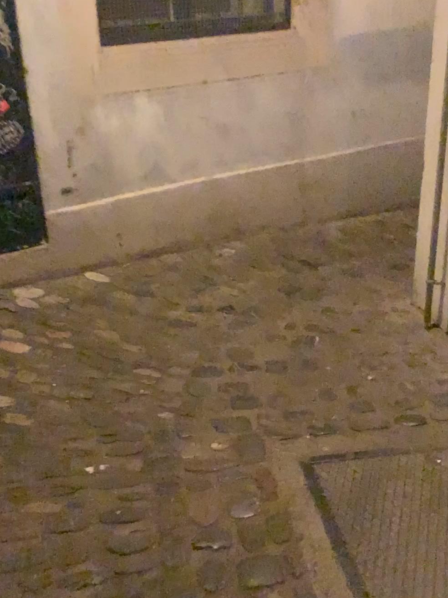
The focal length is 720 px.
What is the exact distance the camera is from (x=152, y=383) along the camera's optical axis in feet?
7.81

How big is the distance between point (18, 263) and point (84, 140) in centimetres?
59

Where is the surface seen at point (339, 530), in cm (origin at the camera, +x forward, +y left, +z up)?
(174, -28, -56)

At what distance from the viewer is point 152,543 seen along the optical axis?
5.68 ft

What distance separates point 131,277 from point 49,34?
105 cm

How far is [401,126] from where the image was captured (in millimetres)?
4173

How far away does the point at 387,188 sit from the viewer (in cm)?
424

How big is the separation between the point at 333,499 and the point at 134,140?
1.95 meters

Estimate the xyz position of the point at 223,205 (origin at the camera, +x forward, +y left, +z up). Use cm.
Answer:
(357, 0, 46)

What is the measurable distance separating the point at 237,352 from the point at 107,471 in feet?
2.45

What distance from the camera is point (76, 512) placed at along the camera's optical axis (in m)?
1.82

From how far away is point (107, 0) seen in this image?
9.91ft

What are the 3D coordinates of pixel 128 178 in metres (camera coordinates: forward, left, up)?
(3.23, 0.43, 0.54)

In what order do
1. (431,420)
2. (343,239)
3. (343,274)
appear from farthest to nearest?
(343,239), (343,274), (431,420)

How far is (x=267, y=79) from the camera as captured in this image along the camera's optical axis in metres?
3.53

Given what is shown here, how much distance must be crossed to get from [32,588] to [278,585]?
0.55m

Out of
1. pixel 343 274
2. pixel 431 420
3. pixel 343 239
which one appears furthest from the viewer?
pixel 343 239

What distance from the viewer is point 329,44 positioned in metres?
3.67

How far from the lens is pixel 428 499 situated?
1823 mm

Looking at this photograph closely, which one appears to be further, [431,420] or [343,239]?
[343,239]

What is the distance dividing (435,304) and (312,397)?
2.03ft
